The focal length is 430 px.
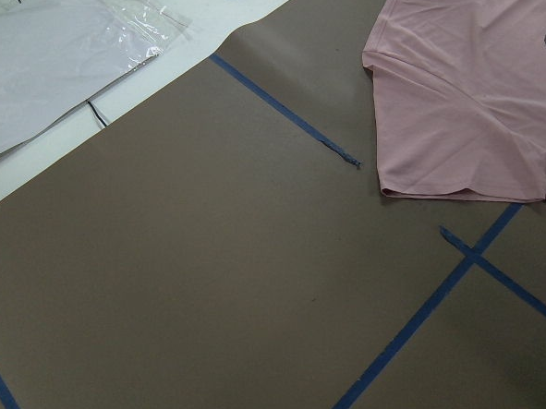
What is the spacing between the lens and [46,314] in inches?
16.24

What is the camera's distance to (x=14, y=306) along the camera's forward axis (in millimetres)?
417

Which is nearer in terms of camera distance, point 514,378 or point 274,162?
point 514,378

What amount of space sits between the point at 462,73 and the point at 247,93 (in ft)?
0.880

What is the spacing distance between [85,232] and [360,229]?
0.947 feet

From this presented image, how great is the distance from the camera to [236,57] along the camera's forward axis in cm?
56.3

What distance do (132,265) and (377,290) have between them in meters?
0.244

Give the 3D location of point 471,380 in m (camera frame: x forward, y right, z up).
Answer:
(0.372, 0.172, -0.153)

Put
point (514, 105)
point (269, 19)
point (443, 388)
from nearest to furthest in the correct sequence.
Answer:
point (443, 388) → point (514, 105) → point (269, 19)

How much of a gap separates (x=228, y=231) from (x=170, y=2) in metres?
0.538

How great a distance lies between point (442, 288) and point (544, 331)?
94mm

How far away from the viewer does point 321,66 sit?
21.67 inches

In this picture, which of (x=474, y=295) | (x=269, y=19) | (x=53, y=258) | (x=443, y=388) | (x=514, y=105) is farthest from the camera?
(x=269, y=19)

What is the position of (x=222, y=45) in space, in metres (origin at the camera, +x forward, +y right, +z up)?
(0.573, -0.068, 0.212)

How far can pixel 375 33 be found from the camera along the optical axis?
0.574 m

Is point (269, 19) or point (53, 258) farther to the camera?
point (269, 19)

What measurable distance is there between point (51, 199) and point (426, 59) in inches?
18.95

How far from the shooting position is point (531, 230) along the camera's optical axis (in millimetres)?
436

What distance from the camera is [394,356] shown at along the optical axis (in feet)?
1.259

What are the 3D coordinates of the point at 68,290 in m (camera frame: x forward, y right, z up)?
(0.423, -0.202, -0.085)

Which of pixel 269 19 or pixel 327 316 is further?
pixel 269 19

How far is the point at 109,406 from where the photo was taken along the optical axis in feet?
1.221

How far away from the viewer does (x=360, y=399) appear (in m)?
0.368
